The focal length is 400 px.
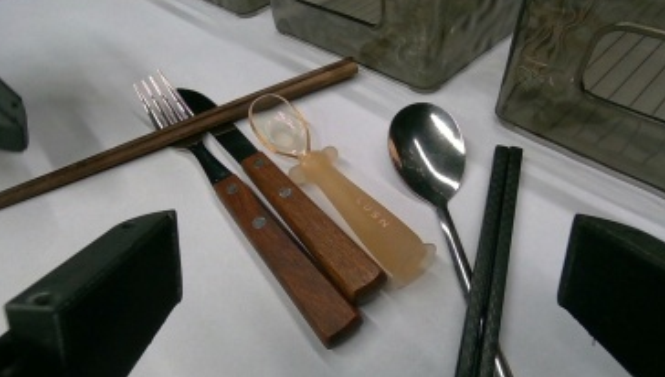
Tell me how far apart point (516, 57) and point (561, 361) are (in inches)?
5.03

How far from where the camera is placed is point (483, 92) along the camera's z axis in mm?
229

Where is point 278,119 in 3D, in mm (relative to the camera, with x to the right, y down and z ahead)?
(-31, -40, 233)

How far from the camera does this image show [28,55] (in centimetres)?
33.9

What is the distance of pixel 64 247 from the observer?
0.611ft

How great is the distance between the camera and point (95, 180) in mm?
217

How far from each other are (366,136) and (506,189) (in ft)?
0.25

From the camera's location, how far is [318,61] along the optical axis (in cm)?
27.2

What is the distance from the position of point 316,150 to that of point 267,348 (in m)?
0.09

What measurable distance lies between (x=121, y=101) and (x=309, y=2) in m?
0.14

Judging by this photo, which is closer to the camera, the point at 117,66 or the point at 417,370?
the point at 417,370

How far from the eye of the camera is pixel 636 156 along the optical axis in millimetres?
166

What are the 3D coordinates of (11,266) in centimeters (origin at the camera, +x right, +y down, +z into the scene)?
(-15.1, 3.6, 18.3)

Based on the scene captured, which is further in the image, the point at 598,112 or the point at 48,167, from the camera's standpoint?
the point at 48,167

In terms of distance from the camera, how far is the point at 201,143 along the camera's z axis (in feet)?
0.73

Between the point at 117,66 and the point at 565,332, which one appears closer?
the point at 565,332

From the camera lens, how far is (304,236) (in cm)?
16.1
